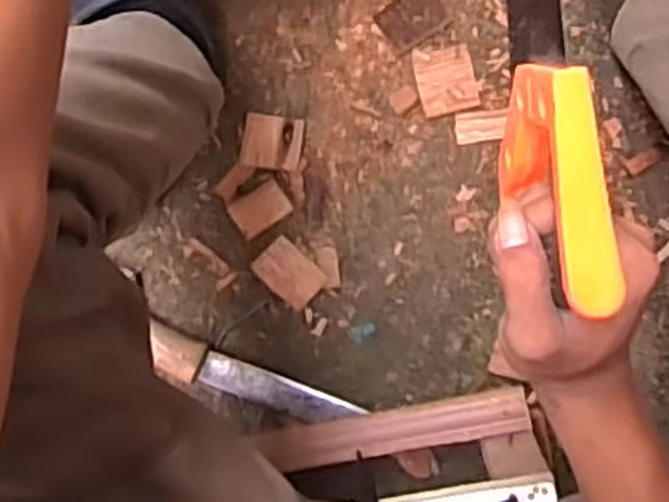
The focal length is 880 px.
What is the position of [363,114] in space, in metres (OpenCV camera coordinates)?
(0.027, -0.125, 0.800)

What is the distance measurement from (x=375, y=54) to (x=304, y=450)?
14.03 inches

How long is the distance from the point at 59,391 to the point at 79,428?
0.019 m

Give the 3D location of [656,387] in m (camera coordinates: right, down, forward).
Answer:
(0.291, 0.123, 0.788)

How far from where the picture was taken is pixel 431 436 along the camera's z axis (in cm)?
70.5

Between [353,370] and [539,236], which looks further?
[353,370]

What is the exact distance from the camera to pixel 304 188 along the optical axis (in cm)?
80.5

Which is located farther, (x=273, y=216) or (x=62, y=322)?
(x=273, y=216)

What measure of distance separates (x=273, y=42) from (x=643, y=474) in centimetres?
52.9

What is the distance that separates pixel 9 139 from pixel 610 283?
0.228 meters

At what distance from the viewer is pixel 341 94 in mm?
801

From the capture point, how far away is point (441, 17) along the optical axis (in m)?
0.787

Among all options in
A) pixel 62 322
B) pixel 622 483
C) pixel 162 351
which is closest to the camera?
pixel 62 322

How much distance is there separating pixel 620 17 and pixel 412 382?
0.375 m

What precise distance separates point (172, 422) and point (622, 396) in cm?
21.6

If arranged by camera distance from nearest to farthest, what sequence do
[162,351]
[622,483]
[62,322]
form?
[62,322] < [622,483] < [162,351]

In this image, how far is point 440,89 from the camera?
793mm

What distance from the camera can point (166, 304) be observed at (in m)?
0.824

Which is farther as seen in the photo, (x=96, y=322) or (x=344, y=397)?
(x=344, y=397)

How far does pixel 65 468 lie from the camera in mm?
362

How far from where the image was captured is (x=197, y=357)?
80.7 centimetres

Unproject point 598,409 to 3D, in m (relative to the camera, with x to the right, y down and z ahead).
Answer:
(0.127, 0.076, 0.418)

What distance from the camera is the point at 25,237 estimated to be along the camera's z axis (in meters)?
0.289
